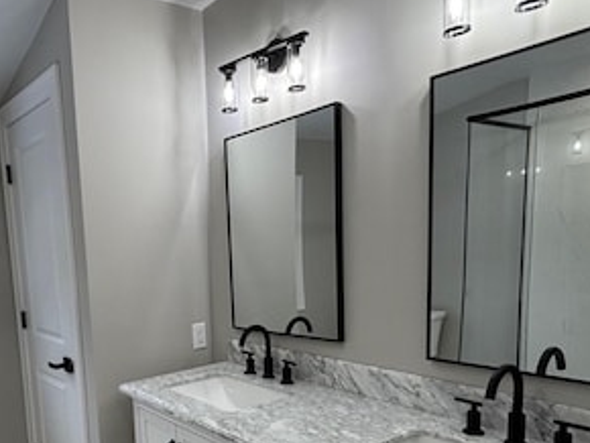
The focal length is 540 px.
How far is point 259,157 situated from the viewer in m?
2.35

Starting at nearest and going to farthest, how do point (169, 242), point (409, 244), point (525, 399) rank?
point (525, 399) → point (409, 244) → point (169, 242)

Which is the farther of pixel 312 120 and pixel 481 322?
pixel 312 120

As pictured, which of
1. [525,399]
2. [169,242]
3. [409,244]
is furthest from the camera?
[169,242]

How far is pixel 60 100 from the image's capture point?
7.13 ft

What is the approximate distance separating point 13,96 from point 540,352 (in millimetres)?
2476

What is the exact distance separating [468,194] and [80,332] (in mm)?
1552

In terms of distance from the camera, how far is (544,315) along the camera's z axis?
63.3 inches

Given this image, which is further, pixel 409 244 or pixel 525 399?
pixel 409 244

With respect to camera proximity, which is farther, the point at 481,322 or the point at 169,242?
the point at 169,242

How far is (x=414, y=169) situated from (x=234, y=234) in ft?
2.83

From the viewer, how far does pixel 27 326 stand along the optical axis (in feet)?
8.84

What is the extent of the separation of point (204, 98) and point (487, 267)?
1482 millimetres

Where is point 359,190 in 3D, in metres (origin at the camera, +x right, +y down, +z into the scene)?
(0.20, -0.09, 2.04)

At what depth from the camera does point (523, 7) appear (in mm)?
1629

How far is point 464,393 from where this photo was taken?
5.65 feet

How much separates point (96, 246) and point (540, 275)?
153 cm

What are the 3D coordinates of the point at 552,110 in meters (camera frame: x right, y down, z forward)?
(0.62, -0.25, 1.64)

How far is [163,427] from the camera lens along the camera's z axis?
6.15 ft

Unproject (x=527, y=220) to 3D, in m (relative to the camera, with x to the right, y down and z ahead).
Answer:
(0.60, 0.02, 1.65)

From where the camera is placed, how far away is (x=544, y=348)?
1594 mm

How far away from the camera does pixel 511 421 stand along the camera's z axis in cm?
153

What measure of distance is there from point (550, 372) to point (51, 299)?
6.61 feet
